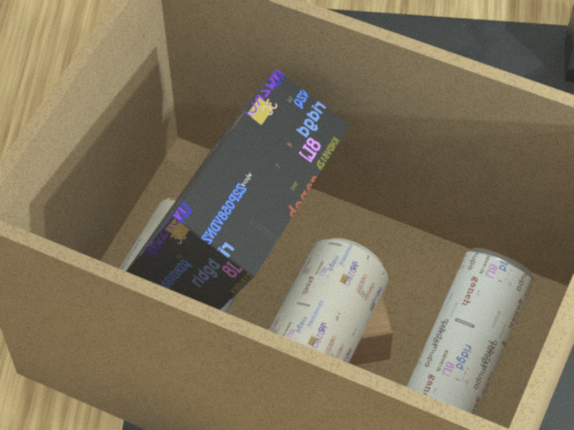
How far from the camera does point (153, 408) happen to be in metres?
1.038

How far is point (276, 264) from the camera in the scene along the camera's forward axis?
1.156 m

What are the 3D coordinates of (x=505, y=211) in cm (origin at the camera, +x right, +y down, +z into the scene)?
(16.7, -0.2, 109.9)

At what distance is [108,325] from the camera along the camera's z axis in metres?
0.954

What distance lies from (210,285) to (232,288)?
17 millimetres

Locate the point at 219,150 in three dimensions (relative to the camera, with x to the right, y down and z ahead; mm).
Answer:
(-46, -44, 982)

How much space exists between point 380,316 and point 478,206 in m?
0.118

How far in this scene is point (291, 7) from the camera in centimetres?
101.8

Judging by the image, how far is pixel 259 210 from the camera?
0.974 m

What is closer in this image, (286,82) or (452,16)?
(286,82)

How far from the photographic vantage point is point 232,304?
109.6 cm

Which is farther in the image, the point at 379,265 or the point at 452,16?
the point at 452,16

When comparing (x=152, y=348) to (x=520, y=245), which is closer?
(x=152, y=348)

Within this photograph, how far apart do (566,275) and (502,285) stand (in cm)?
13.3

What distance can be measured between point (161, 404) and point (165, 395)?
0.73 inches

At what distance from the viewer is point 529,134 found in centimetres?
101.2

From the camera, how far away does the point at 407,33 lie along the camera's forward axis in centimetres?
129.0
